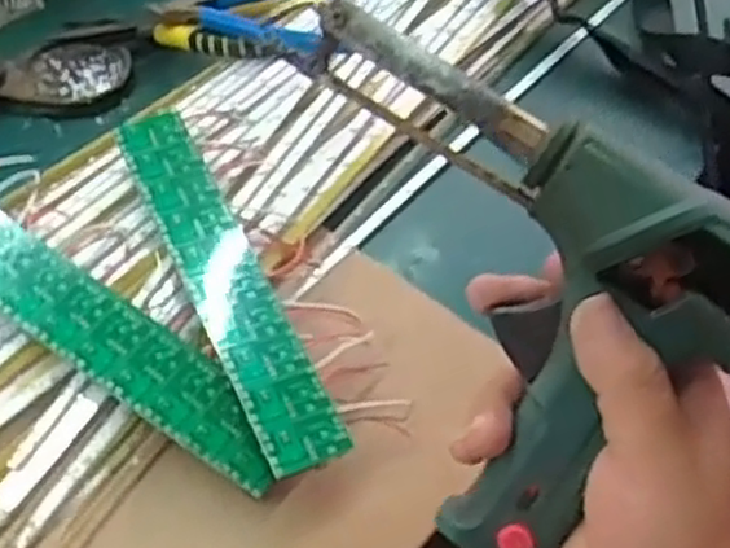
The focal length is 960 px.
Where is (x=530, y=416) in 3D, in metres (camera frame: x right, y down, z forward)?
(0.055, 0.047, 0.322)

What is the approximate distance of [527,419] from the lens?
0.323 meters

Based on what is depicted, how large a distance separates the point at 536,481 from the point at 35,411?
215 millimetres

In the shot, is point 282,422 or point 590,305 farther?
point 282,422

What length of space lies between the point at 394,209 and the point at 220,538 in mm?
201

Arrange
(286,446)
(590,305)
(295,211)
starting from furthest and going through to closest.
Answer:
(295,211) → (286,446) → (590,305)

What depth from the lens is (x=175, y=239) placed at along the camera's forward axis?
1.464 feet

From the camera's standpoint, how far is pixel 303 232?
0.481 meters

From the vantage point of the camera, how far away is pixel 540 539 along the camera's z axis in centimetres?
32.4

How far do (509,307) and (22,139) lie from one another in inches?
13.10

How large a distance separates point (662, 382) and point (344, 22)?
152 mm

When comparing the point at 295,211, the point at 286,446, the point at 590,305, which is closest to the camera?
the point at 590,305

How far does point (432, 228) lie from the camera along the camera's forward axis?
50.3 centimetres

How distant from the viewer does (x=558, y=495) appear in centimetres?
32.0

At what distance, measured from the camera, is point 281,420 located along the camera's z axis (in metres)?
0.396

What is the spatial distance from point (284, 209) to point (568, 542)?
23.0 cm

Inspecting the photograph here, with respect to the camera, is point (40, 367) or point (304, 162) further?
point (304, 162)

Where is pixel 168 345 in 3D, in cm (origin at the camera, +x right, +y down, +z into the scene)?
(-8.6, 3.1, 41.9)

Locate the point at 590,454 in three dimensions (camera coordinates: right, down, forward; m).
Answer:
(0.072, 0.058, 0.312)

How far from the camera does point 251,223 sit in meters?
0.474

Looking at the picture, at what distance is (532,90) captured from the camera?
599mm

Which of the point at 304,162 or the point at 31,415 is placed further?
the point at 304,162

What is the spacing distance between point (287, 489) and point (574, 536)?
0.130 metres
